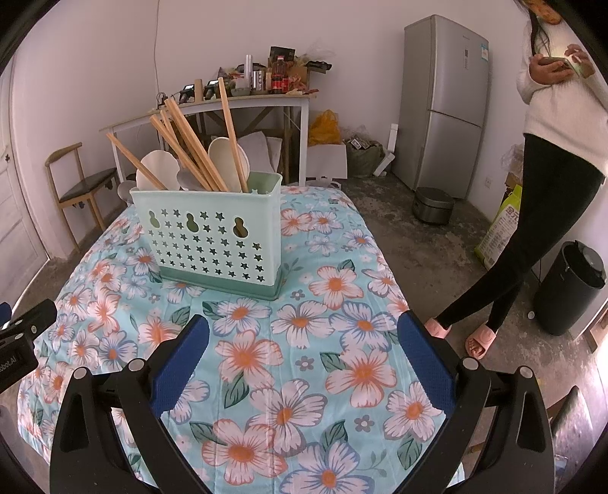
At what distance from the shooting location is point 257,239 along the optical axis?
9.30 inches

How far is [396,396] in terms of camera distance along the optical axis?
0.183 metres

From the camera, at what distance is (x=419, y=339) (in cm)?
8.3

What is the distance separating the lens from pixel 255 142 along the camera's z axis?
1444 mm

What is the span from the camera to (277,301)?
277 millimetres

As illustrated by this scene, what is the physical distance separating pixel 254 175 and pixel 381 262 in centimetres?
22.7

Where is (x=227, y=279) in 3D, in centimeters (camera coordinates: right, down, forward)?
(-9.2, 3.5, 28.1)

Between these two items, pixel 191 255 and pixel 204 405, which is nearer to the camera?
pixel 204 405

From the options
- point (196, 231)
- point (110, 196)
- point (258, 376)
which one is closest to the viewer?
point (258, 376)

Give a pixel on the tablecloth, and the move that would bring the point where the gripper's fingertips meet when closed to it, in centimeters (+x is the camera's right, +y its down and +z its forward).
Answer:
(304, 342), offset (0.2, 5.9, 10.5)

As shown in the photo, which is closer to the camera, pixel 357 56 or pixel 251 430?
pixel 251 430

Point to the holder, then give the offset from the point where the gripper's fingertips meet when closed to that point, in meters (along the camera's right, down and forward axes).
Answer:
[213, 236], offset (-0.096, -0.053, 0.112)

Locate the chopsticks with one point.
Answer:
[189, 151]

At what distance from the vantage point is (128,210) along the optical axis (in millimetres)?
474

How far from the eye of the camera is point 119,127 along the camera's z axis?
0.848 m

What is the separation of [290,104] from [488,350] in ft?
4.455

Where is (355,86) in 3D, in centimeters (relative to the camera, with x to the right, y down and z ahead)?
(50.3, -152.1, 172.9)

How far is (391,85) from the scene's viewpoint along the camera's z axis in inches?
66.59

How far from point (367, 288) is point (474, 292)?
598mm

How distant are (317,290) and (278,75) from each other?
1393 millimetres

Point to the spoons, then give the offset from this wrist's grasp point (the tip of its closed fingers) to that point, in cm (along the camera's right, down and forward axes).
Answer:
(224, 160), offset (-8.4, -13.6, 10.2)
